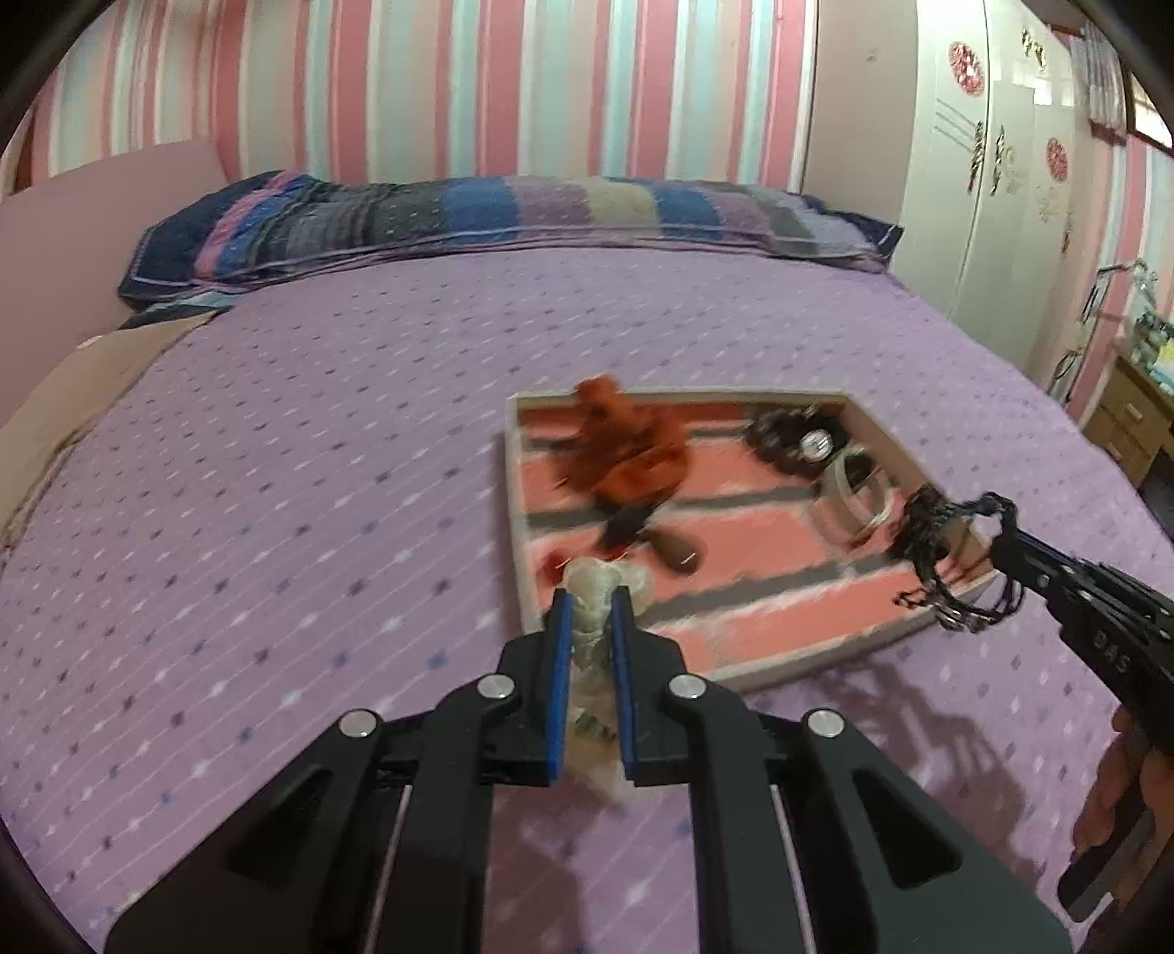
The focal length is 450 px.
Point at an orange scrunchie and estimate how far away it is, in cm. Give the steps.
Position in the image: (629, 455)
Opposite edges: (576, 436), (687, 450)
Span in pixels = √((687 - 576)² + (450 - 436)²) = 112 px
Real span ≈ 7.6 cm
Distance from the camera = focal length × real span / span in pixels = 450 × 7.6 / 112 = 30.5 cm
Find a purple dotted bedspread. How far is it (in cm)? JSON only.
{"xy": [271, 544], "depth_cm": 25.5}
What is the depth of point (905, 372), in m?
0.53
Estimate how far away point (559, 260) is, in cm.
80.2
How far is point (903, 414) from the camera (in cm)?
43.7
